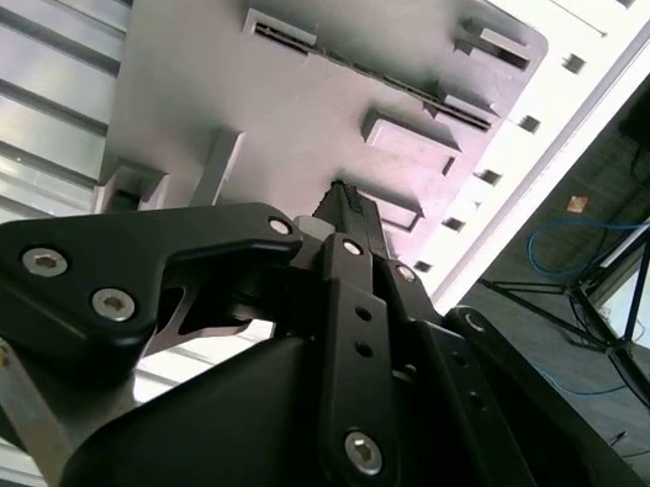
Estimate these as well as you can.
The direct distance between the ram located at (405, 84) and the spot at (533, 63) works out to 66 mm.
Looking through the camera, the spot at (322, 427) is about 67 mm away.
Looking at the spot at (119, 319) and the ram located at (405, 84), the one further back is the ram located at (405, 84).
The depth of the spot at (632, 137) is 1156 mm.
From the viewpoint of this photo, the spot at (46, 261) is 76 mm away.
